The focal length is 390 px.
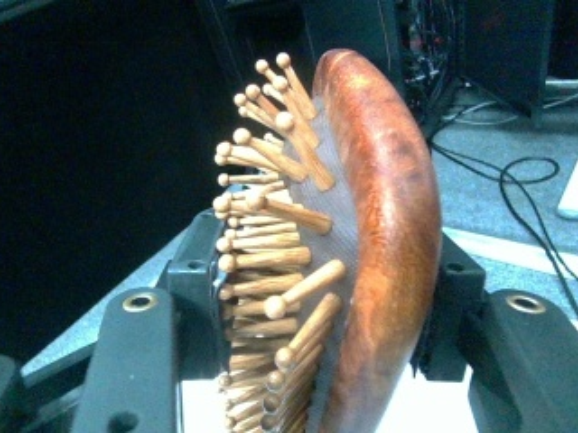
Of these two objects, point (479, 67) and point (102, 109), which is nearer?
point (102, 109)

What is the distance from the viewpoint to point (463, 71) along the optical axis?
1796mm

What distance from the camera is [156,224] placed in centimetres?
122.2

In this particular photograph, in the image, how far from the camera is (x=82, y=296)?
1.069 meters

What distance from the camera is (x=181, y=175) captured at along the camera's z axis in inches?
49.54

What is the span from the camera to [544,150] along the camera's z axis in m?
1.451

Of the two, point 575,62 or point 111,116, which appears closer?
point 111,116

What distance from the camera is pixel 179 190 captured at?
49.89 inches

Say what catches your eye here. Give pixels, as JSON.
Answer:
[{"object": "wooden hairbrush", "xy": [356, 235]}]

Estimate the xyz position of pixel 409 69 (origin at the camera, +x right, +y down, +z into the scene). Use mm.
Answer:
(475, -586, 1584)

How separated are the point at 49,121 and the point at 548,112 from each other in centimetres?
176.8

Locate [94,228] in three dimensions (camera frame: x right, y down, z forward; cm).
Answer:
(-54.3, 3.3, 106.6)

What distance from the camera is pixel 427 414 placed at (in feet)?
1.005

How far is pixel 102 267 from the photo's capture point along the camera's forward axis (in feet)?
3.609

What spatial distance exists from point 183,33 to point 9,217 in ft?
2.300

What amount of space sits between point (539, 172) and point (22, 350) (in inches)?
65.62

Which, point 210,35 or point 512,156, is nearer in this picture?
point 210,35

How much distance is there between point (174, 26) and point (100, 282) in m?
0.778
